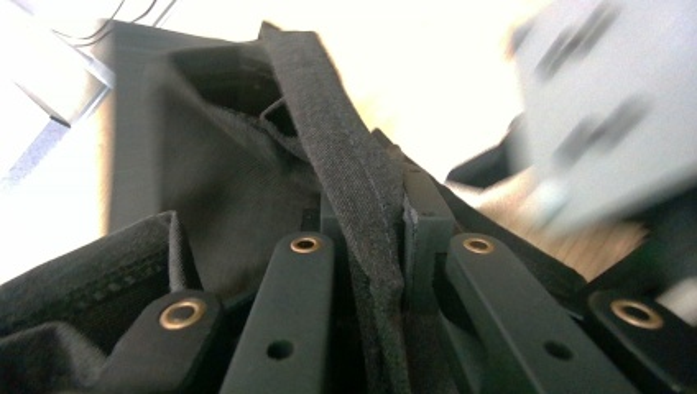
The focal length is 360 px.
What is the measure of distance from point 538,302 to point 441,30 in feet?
0.877

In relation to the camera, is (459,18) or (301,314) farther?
(459,18)

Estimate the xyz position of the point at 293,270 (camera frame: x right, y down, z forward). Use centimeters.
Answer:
(-1.1, 1.4, 7.0)

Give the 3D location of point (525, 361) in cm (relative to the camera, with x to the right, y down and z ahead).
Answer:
(2.4, 2.3, 4.8)

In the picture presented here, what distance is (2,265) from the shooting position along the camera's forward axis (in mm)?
360

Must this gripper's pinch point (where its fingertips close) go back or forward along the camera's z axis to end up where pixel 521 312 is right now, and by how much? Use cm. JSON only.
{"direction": "back", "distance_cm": 5.4}

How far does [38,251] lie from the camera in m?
0.349

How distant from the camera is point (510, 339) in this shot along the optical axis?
0.172 feet

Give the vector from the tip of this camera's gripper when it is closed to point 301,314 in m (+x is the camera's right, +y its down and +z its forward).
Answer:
(-0.018, 0.017, -0.053)

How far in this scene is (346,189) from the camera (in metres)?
0.090

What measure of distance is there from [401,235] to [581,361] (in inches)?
1.85

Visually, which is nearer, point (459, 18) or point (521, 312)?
point (521, 312)

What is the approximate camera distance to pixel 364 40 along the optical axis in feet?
0.985

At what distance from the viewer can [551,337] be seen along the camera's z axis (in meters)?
0.053

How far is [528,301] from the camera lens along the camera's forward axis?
6.0cm

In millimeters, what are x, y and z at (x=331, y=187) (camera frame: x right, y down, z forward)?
(-4, -2, 90)

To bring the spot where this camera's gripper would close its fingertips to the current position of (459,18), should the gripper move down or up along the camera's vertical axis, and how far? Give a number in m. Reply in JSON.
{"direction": "up", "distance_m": 0.141}

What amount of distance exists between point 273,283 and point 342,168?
38mm

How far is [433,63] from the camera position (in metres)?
0.271

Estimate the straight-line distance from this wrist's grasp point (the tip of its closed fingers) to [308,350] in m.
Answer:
0.066

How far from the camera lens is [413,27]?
288 mm

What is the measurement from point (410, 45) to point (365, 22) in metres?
0.050
